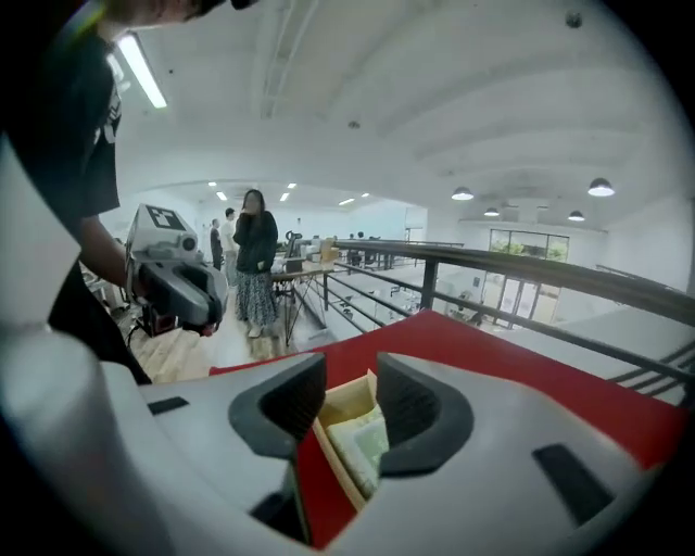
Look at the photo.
I want to know how far the surface at [229, 159] is from the container located at [351, 404]. -> 4.14 metres
how far away is the surface at [255, 197] from the person located at [257, 256] -> 0.59 metres
What depth does the camera see the person located at [257, 256] at? -> 1.50 metres
Find the distance between the container located at [351, 404] and the camera. -> 0.23 metres
